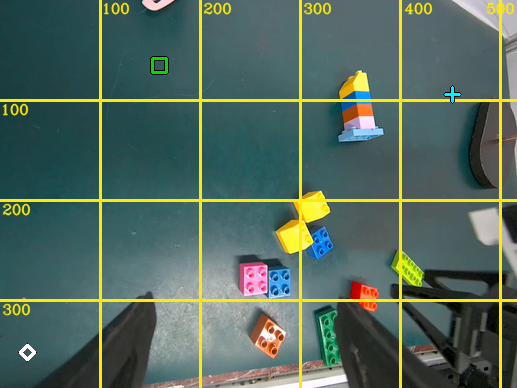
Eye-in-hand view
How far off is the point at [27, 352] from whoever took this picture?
19.1 cm, roughly.

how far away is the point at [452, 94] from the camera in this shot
That's 48.3 cm.

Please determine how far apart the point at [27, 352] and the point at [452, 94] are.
It comes to 76.9 cm.

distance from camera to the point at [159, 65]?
25.4 cm.

